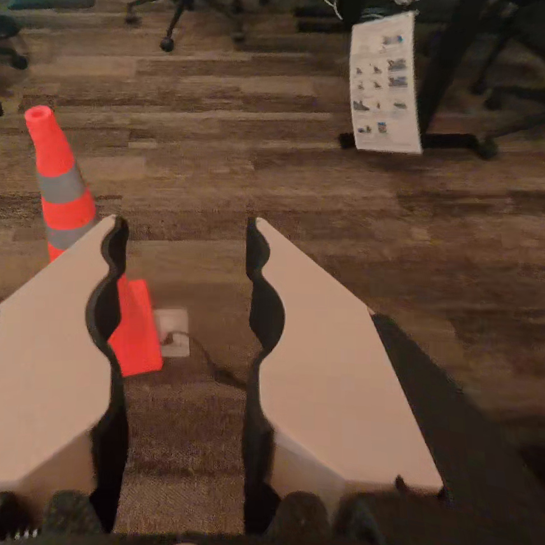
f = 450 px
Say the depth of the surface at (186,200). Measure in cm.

160.1 cm.

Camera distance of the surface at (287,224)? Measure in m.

1.603 m.

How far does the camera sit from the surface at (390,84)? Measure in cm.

159.5 cm.

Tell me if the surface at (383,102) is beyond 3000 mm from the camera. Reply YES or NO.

NO.

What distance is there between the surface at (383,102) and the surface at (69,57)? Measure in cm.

154.2 cm.

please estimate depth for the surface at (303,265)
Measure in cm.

11.2 cm.

